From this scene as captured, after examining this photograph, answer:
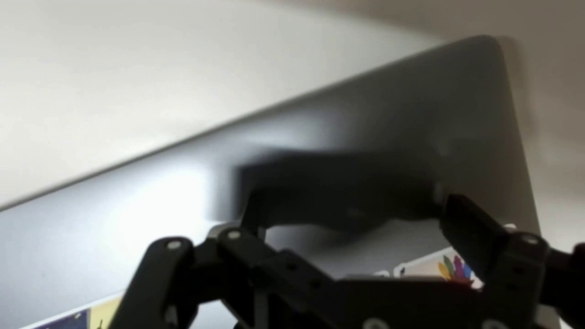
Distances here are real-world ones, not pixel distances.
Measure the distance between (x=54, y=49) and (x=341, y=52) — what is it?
13.1cm

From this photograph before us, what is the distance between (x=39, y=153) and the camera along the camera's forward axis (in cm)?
16.2

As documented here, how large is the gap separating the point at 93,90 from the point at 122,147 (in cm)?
2.9

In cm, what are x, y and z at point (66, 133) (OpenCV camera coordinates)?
(-10.9, -1.6, 16.1)

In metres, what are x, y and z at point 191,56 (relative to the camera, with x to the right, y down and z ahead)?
(-0.047, -0.051, 0.155)

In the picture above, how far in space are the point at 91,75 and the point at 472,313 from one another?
173mm

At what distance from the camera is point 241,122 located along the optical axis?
0.161 metres

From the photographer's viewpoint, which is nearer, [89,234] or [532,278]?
[532,278]

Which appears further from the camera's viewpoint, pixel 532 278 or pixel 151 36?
pixel 151 36

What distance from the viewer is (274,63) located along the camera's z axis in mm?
156

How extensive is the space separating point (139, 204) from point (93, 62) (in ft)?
0.226

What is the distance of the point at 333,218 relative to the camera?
0.168 meters

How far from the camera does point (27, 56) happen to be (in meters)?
0.153

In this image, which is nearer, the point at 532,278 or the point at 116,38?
the point at 532,278

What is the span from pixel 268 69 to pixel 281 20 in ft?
0.073

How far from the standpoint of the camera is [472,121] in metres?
0.161

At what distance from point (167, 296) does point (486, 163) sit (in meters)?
0.153

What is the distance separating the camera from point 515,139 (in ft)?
0.537

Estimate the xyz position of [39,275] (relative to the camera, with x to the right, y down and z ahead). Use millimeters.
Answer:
(-131, 56, 173)

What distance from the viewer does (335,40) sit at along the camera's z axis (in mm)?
155

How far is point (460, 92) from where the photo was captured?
0.158 meters
